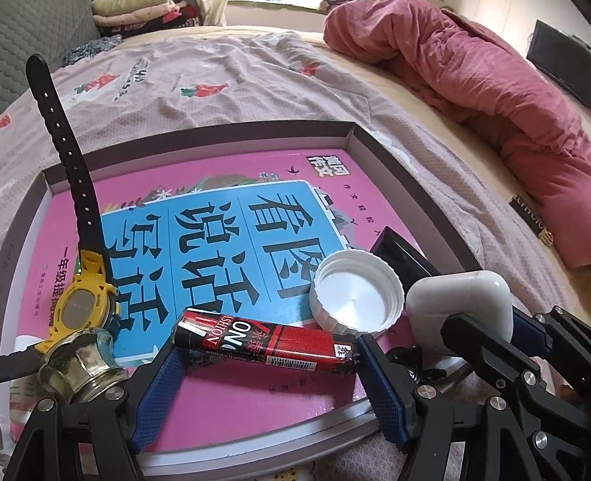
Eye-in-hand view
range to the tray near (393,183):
21.1 centimetres.
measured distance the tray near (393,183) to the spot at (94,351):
23.2 centimetres.
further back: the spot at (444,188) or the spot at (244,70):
The spot at (244,70).
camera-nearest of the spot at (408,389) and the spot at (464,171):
The spot at (408,389).
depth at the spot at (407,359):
11.7 centimetres.
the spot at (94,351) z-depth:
8.3 centimetres.
